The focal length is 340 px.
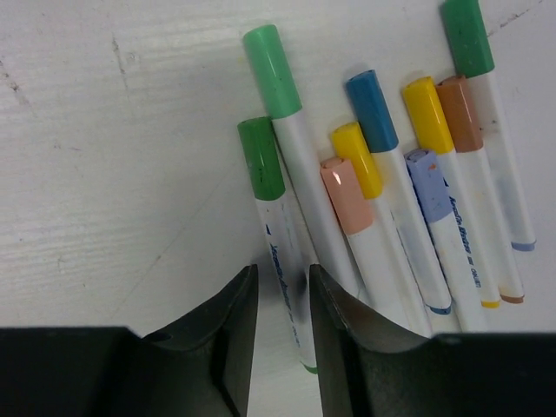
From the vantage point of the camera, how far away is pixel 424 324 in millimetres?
172

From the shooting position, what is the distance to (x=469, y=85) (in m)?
0.139

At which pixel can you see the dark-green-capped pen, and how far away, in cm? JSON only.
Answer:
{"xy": [276, 230], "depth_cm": 13.8}

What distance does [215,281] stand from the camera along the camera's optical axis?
0.153 m

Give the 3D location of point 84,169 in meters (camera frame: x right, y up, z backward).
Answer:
(-0.075, 0.017, -0.127)

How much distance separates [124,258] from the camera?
0.141 meters

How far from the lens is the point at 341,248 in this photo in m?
0.150

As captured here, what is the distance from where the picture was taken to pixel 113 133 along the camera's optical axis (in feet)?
0.411

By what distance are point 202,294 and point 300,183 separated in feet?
0.219

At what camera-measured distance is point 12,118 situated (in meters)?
0.117

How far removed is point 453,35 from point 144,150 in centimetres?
12.9

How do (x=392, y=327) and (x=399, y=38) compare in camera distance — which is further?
(x=399, y=38)

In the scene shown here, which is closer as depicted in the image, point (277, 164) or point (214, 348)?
point (214, 348)

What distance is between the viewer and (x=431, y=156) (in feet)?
0.467

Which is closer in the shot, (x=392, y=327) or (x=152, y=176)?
(x=392, y=327)

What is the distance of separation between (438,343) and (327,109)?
4.63 inches

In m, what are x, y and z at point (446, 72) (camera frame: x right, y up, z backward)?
(0.068, 0.059, -0.141)

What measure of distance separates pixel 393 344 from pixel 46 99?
133mm
